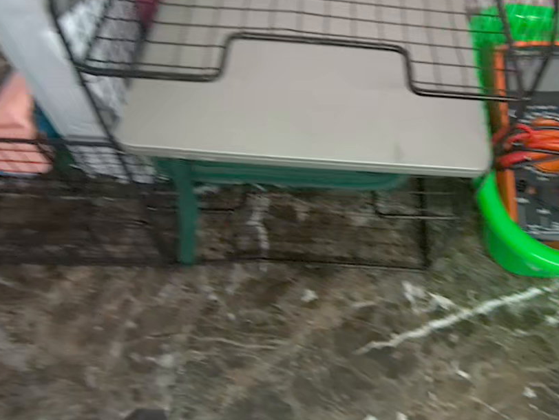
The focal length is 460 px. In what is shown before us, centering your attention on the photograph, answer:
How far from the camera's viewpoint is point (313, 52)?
292 millimetres

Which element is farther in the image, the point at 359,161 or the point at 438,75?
the point at 438,75

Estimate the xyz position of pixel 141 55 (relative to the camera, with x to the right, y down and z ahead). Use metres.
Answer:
(-0.079, -0.088, 0.297)

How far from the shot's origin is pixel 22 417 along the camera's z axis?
374 mm

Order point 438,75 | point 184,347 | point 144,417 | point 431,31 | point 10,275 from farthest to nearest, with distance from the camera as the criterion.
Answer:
point 10,275 > point 184,347 > point 431,31 > point 438,75 > point 144,417

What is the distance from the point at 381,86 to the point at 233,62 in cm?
9.2

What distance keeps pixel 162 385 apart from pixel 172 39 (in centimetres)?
22.9

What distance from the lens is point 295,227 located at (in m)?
0.423

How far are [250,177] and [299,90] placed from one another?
6.4 cm

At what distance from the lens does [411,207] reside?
1.383ft

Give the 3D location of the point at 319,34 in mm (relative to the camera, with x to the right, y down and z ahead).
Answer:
(27, -106, 292)

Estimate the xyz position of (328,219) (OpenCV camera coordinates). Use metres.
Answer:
(0.047, 0.007, 0.423)

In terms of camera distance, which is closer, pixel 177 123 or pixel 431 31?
pixel 177 123

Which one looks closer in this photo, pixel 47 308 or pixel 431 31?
pixel 431 31

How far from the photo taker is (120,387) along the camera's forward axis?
1.234ft

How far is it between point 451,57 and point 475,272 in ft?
0.622

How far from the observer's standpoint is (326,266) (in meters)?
0.403

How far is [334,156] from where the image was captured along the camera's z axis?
0.258 m

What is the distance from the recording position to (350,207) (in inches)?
16.79

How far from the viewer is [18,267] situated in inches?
16.76

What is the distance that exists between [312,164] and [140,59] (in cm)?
12.1

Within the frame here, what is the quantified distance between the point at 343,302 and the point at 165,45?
22.4cm

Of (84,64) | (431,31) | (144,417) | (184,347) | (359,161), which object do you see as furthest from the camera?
(184,347)
